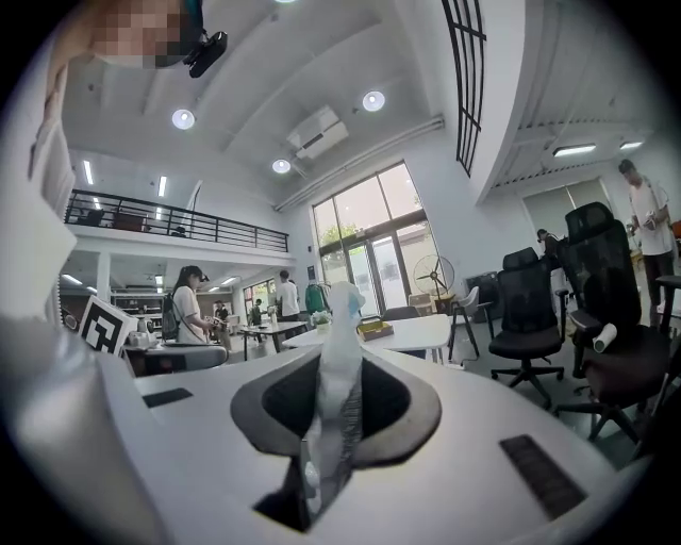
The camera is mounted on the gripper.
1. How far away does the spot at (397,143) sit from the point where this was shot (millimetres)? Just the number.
3626
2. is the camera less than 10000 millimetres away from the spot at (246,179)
Yep
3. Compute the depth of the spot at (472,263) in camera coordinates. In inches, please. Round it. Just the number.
118
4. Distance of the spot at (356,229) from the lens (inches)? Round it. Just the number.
191
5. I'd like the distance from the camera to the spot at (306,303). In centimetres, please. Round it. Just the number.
422
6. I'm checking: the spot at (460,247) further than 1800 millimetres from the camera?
Yep
